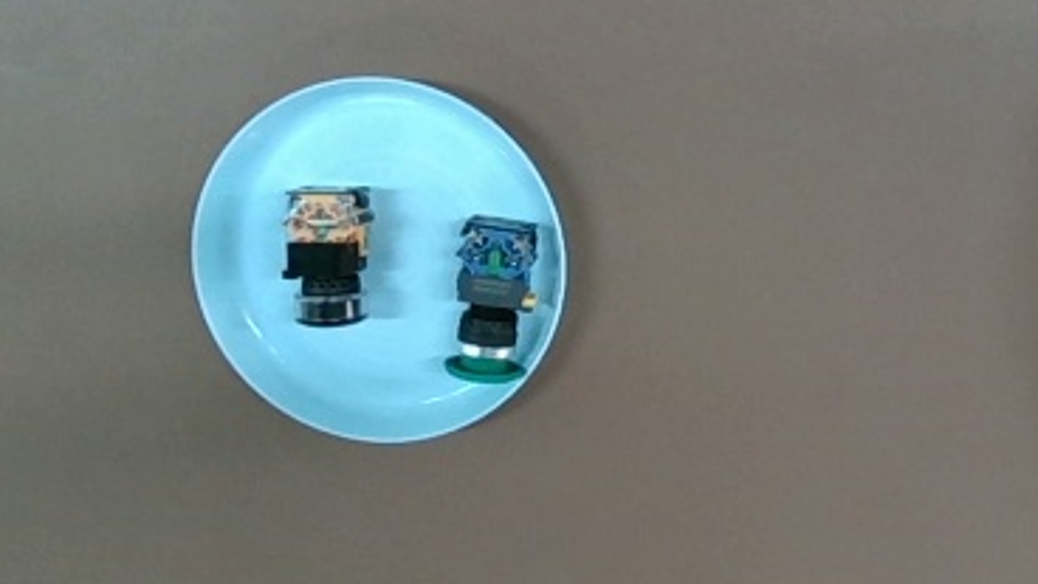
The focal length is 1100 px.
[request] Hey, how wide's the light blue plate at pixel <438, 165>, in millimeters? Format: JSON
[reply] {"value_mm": 185}
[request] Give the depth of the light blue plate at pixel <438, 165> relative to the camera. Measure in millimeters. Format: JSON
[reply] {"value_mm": 547}
